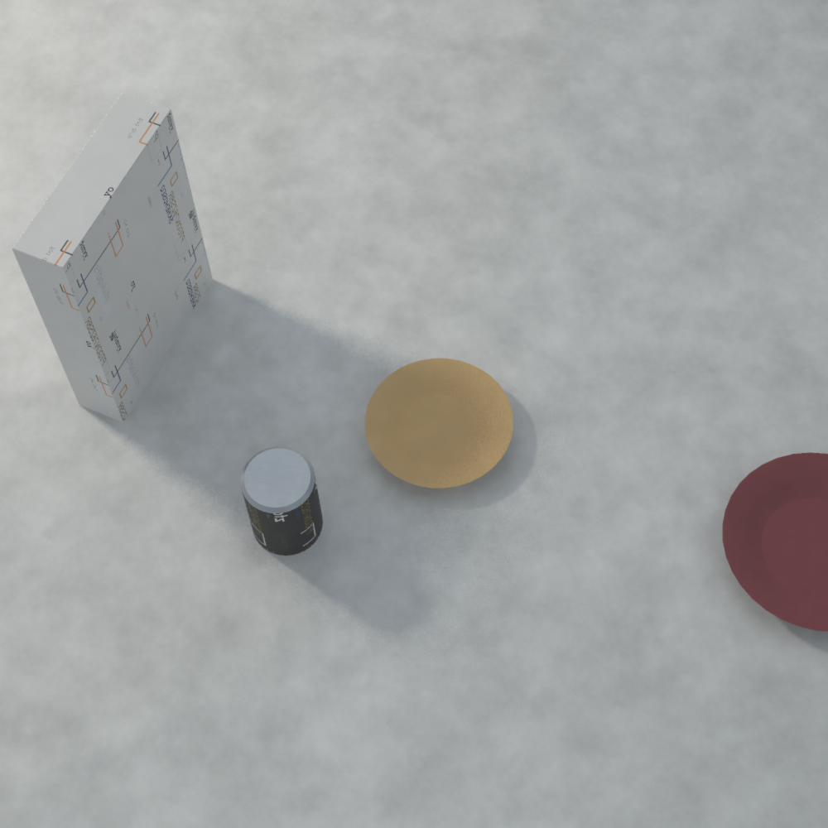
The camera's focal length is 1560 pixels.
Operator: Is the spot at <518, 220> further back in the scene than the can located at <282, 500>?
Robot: Yes.
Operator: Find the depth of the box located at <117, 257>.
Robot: 1.54 m.
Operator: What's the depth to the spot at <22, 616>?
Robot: 1.59 m.
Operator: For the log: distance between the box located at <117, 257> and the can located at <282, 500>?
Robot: 0.29 m.
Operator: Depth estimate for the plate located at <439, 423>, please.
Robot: 1.69 m.
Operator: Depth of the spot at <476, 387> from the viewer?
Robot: 1.70 m.
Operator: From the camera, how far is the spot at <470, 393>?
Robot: 1.70 m.
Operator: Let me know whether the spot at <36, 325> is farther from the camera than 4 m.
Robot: No.
